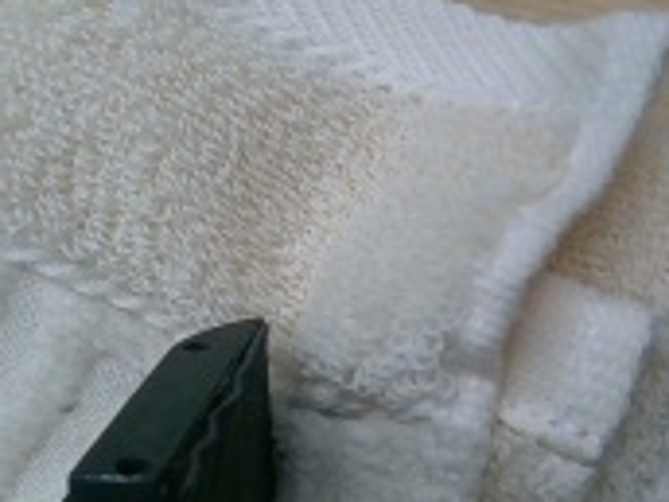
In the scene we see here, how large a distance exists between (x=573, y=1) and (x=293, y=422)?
94 millimetres

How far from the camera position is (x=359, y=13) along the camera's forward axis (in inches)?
4.36

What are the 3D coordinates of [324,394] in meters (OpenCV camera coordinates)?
(-0.001, 0.015, 0.087)

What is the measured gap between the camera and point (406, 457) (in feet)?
0.263

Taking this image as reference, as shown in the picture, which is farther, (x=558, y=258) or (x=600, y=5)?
(x=600, y=5)

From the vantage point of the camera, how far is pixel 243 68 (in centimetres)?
10.7

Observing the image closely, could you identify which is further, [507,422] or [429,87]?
[429,87]

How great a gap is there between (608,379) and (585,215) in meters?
0.018

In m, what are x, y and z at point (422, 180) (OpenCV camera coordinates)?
(0.010, -0.008, 0.095)

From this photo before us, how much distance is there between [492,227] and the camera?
85 mm

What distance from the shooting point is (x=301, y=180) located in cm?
10.2

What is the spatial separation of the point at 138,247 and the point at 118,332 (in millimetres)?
10

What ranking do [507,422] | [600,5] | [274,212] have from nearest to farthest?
[507,422] < [274,212] < [600,5]

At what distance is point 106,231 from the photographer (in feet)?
0.336

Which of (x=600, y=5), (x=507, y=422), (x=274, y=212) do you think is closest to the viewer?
(x=507, y=422)

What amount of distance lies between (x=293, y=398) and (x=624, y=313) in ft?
0.117

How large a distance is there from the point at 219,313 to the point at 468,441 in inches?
1.38

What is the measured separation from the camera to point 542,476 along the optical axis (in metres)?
0.078

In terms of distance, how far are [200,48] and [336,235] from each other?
3.0 centimetres

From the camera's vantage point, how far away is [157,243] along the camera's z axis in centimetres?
10.2

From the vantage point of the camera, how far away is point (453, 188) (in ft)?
0.300

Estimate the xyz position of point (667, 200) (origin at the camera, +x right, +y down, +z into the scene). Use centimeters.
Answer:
(4.0, -0.6, 9.9)
